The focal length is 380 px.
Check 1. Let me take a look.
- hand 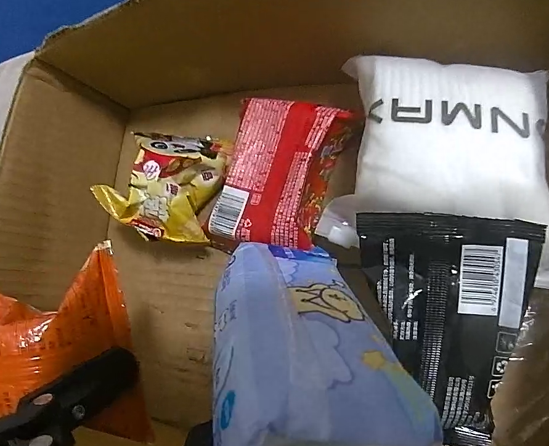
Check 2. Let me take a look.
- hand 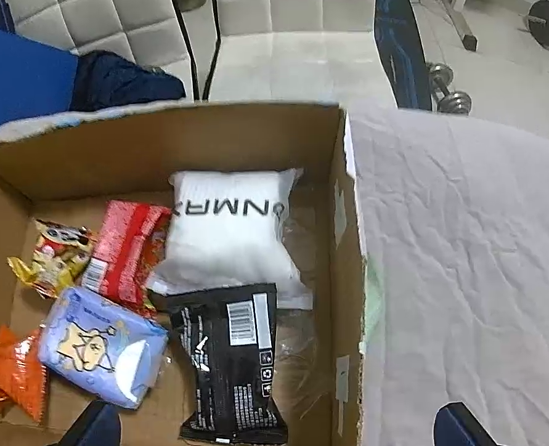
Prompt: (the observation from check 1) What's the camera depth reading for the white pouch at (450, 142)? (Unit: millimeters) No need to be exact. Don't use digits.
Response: one hundred forty-six millimetres

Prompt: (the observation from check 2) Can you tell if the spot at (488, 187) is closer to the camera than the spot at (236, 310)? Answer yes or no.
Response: no

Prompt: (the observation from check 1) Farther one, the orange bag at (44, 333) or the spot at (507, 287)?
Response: the spot at (507, 287)

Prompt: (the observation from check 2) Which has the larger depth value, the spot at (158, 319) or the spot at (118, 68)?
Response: the spot at (118, 68)

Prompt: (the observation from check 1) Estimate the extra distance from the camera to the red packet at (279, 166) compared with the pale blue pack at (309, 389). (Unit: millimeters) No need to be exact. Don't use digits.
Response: one hundred forty-nine millimetres

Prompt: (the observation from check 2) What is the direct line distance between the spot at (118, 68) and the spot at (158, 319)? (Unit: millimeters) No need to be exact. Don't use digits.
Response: seven hundred ten millimetres

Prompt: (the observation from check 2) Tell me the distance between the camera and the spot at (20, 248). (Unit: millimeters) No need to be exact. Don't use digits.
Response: three hundred forty-four millimetres

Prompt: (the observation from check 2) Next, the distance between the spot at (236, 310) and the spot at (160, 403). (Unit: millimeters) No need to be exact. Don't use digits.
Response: one hundred eight millimetres

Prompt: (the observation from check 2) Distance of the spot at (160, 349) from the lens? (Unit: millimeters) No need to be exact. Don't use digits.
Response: two hundred sixty-nine millimetres

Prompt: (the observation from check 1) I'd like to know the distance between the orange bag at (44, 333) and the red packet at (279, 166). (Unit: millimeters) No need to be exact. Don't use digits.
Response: one hundred forty-one millimetres

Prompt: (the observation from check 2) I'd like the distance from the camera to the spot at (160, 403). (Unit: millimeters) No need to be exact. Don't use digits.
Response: two hundred seventy-eight millimetres

